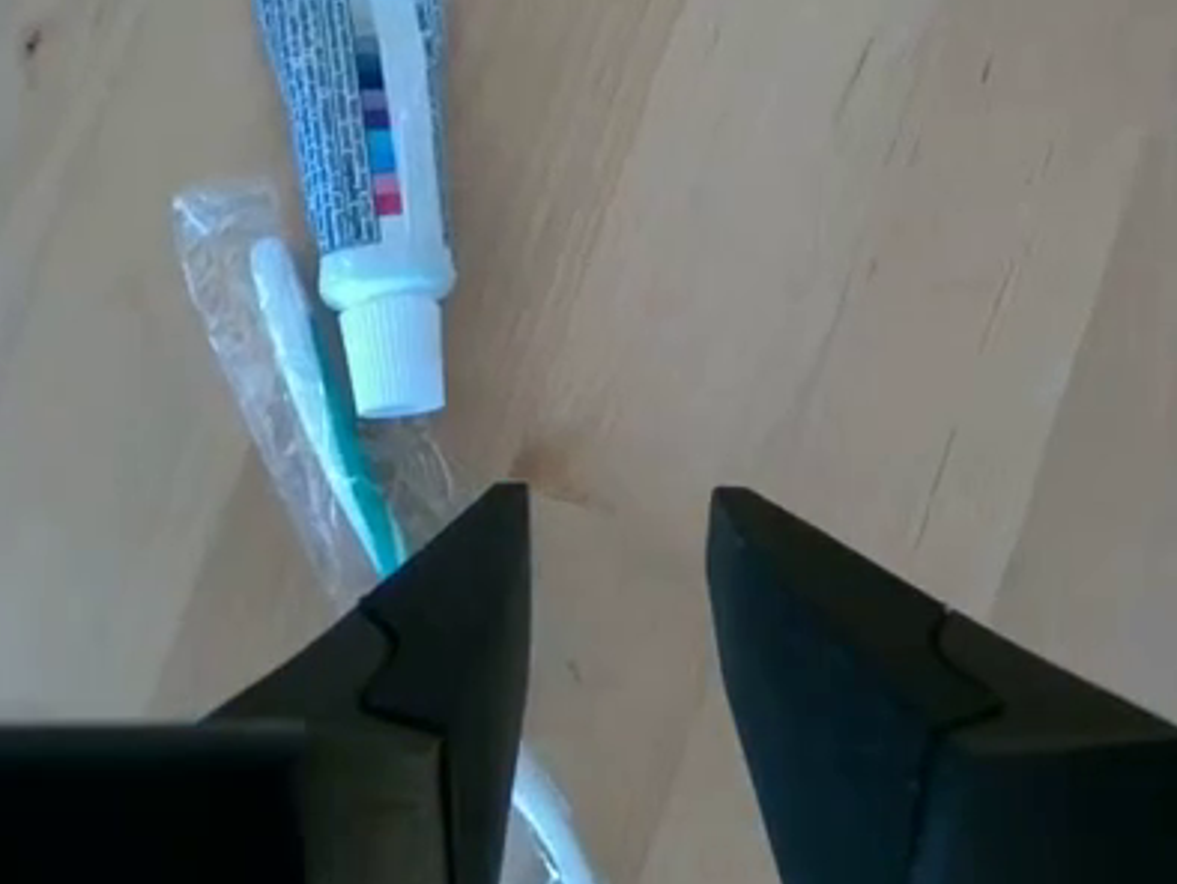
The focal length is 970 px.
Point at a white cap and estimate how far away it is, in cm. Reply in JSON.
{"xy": [395, 327], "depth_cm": 16.3}
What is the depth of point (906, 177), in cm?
18.5
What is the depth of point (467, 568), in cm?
8.2
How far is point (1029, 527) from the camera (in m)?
0.183
